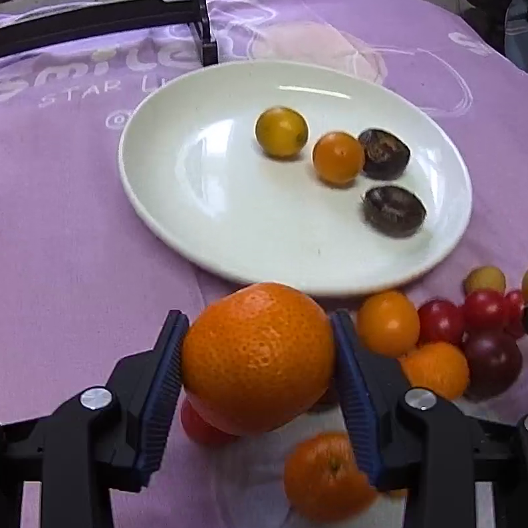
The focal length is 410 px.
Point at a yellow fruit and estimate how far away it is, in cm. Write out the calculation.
Location: (281, 131)
Edges: (255, 133), (308, 133)
Size in pixels = 308 - 255 = 53 px
Real size: about 3.9 cm
Distance = focal length * real size / size in pixels = 410 * 3.9 / 53 = 30.2 cm
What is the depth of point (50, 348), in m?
0.20
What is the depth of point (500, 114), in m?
0.38
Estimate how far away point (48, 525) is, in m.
0.04
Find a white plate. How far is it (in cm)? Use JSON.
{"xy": [197, 183], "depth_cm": 28.6}
